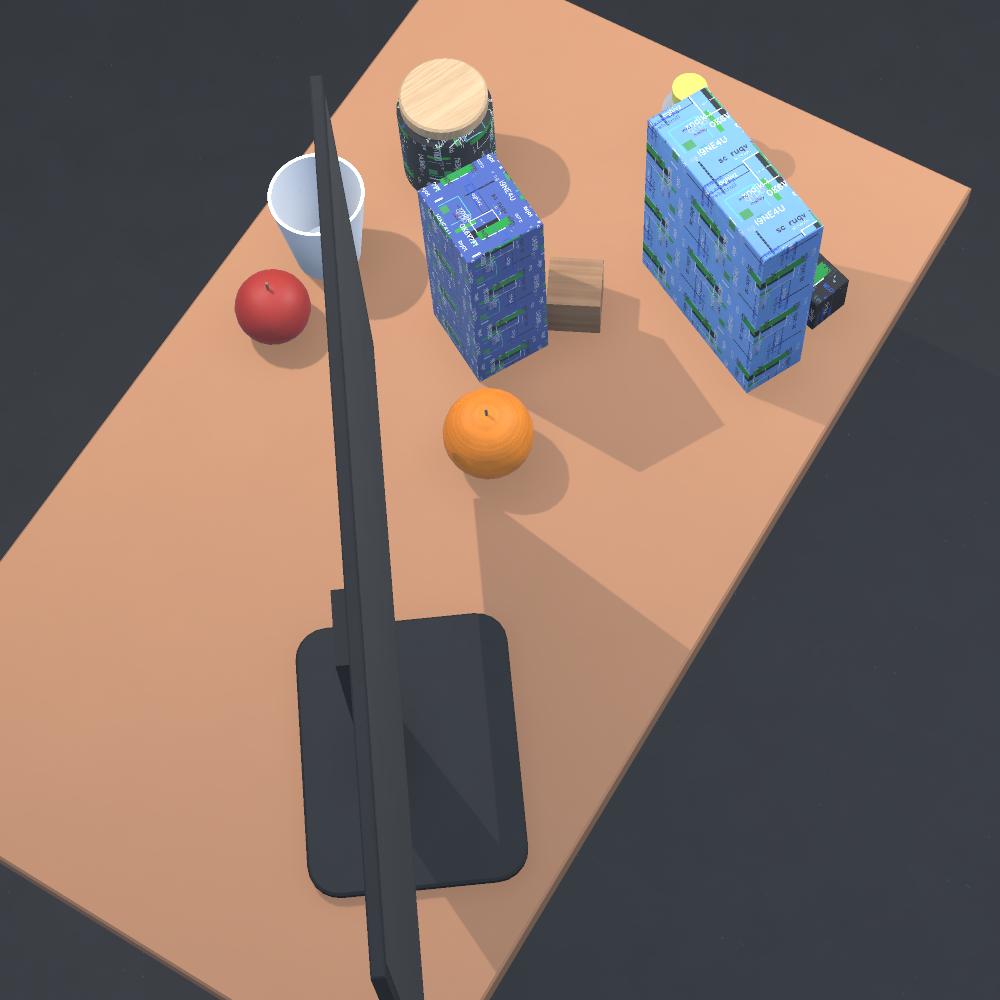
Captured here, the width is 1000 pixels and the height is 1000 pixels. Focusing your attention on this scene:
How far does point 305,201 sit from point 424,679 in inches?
17.36

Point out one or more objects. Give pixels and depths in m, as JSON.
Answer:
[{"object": "box", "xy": [485, 265], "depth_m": 1.712}, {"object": "jar", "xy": [443, 120], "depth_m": 1.853}]

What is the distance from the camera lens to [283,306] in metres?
1.848

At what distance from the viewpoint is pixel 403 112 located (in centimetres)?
185.9

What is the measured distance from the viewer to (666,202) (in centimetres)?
178.1

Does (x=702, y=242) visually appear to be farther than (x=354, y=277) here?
Yes

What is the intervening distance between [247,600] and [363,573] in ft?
1.658

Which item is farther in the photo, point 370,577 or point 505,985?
point 505,985

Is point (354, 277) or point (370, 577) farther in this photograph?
point (354, 277)

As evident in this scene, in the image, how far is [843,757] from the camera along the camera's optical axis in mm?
2483

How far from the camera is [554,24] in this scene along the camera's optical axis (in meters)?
2.023

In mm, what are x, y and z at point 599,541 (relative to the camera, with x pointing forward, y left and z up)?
(1807, -81, -34)

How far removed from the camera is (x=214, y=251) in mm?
2792

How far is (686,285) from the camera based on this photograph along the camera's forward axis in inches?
72.64

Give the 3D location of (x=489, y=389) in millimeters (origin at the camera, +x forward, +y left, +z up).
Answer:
(1803, 9, 90)

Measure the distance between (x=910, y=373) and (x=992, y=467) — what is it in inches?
6.08

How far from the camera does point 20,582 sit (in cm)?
181.2

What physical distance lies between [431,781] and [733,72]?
143.7cm
